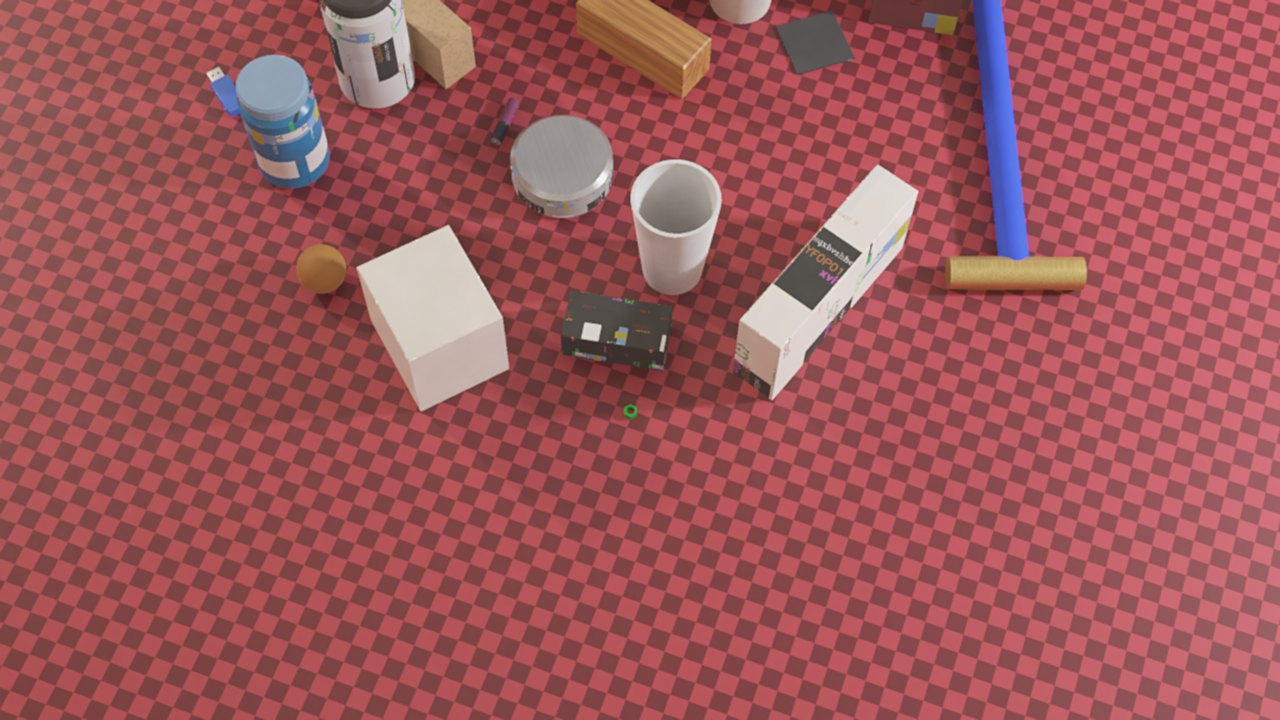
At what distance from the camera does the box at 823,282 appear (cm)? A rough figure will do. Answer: 136
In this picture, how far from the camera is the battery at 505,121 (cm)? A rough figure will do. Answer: 152
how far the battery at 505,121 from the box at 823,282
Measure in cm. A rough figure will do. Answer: 33
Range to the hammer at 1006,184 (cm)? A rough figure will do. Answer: 148
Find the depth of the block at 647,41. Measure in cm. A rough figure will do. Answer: 151
